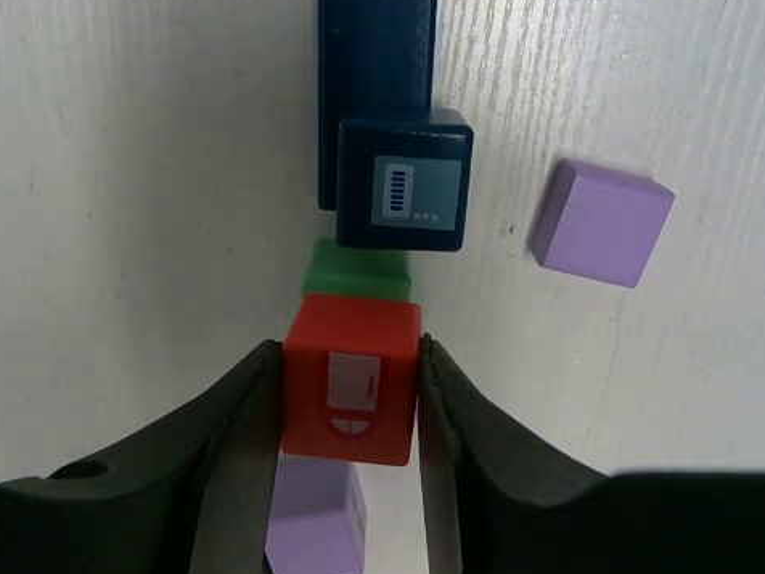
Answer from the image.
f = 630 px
Splitting the photo into two halves along a vertical line through the gripper, is the purple cube near x=600, y=217 missing from the left or right part?
left
Would moving the blue block near x=404, y=164 rightward in the camera view bring it horizontally closer to the purple cube near x=600, y=217?
yes
